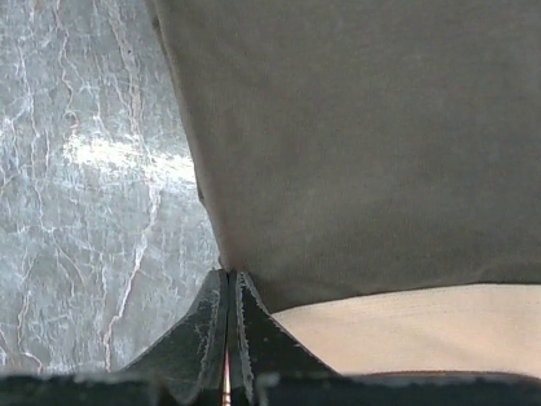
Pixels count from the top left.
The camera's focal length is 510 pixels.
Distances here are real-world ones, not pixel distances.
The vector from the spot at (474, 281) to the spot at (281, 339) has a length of 8.6 cm.
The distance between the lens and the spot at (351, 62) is 15.0 cm.
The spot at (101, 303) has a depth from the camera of 17.6 cm.
